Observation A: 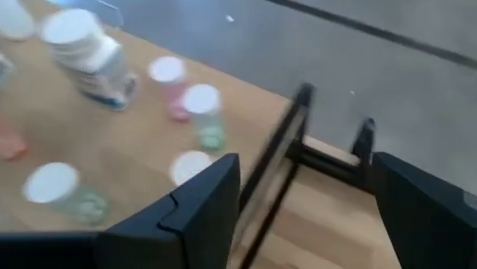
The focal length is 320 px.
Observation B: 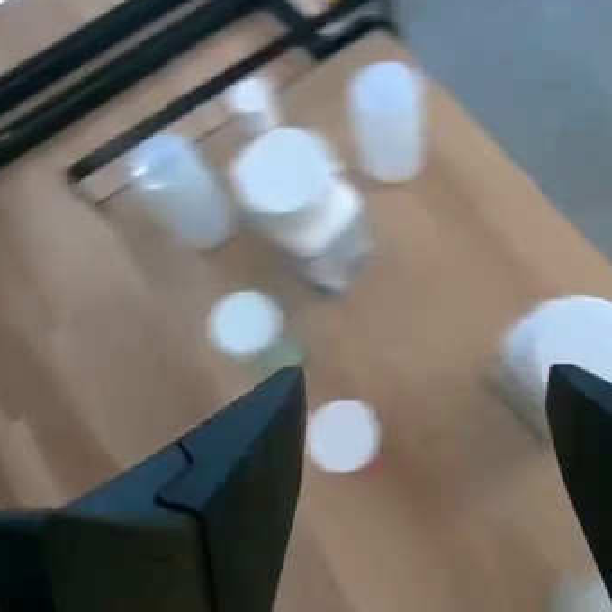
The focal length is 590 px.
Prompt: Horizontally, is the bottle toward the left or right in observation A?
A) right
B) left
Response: B) left

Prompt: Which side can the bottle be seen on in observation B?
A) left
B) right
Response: A) left

